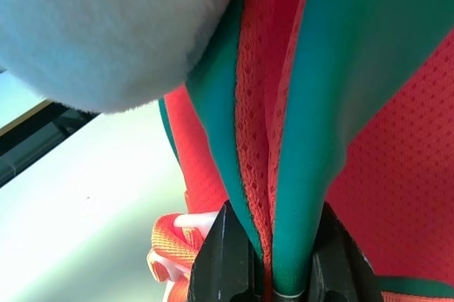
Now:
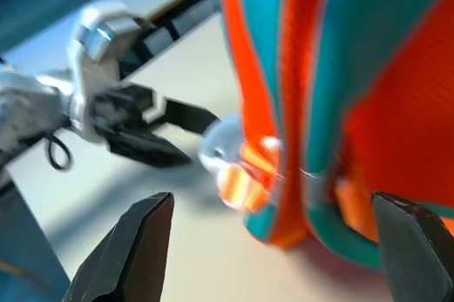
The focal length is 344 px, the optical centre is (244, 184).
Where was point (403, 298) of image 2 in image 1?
on the gripper
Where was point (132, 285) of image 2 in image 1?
on the gripper
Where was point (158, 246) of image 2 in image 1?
on the gripper
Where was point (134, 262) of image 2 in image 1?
on the gripper
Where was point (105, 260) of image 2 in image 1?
on the gripper
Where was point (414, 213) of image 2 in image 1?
on the gripper
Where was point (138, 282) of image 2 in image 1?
on the gripper
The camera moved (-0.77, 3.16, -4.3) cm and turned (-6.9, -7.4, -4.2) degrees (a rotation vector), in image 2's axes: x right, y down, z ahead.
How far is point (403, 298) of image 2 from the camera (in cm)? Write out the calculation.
In image 1: it moves with the camera, so can't triangulate
Estimated depth ≈ 10.1 cm
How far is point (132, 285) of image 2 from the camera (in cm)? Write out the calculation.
In image 1: it moves with the camera, so can't triangulate
Estimated depth ≈ 8.2 cm
